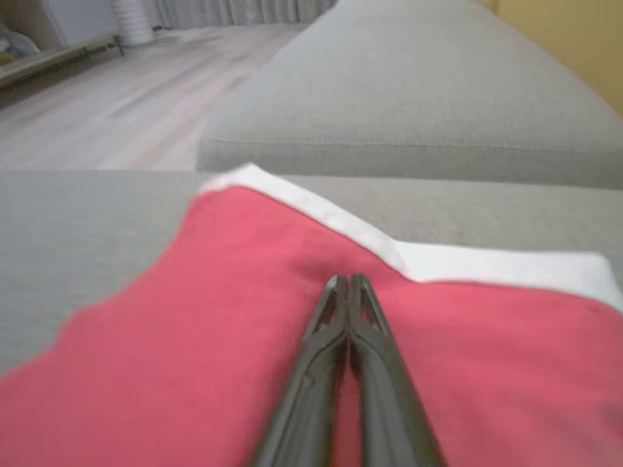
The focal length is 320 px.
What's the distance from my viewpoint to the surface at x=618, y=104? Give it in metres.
Approximately 0.403 m.

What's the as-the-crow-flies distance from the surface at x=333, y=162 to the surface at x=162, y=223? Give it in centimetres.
Best guess: 22.3 cm.

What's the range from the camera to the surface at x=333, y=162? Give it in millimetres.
Roughly 376 mm.

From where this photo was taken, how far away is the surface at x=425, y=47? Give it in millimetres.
527 mm, roughly.

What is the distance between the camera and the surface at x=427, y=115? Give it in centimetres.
Close to 36.3 cm.

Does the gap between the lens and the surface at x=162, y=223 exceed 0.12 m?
Yes.

